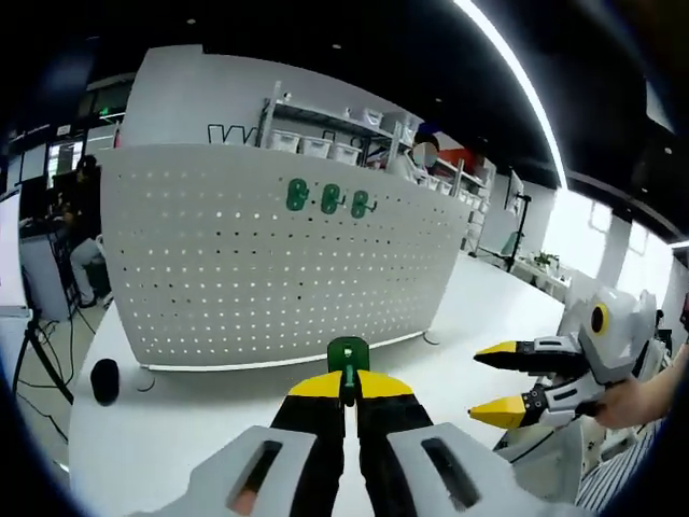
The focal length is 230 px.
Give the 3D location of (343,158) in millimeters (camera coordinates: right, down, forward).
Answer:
(-27, -1158, 2296)

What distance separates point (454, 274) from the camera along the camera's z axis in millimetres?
1221

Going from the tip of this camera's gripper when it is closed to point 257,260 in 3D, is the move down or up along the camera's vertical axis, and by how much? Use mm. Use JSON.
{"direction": "up", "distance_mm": 58}

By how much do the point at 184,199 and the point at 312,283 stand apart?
23.5cm

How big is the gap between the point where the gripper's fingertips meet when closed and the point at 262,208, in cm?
23.1

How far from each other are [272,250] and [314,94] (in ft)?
9.613

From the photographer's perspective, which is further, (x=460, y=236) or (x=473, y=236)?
(x=473, y=236)

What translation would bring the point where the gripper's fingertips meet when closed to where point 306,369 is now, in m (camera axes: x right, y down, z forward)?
(-0.076, 0.154, 0.285)

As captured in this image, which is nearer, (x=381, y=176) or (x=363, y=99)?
(x=381, y=176)

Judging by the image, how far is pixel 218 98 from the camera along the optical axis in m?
1.752

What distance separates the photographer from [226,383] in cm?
32.3

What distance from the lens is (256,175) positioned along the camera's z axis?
0.261m

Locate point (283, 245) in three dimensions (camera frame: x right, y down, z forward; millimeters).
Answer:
(-90, -29, 319)

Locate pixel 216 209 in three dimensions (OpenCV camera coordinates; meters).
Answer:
(-0.167, -0.072, 0.254)

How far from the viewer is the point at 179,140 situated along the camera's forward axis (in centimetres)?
172.7

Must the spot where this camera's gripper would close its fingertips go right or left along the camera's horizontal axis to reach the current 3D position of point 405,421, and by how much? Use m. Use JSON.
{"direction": "right", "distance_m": 0.021}

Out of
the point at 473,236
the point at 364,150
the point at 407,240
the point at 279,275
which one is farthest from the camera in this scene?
the point at 473,236

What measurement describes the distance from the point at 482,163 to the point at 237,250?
5.281 metres

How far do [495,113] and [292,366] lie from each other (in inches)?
149.95

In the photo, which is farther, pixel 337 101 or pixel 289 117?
pixel 337 101

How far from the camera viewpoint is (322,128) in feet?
8.477

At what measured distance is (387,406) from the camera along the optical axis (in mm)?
68

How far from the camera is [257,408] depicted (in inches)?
11.73

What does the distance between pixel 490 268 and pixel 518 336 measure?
1.068 metres

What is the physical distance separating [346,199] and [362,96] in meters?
3.201

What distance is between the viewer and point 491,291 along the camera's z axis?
1063 millimetres

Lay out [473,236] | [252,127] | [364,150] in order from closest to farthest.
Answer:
[252,127] < [364,150] < [473,236]
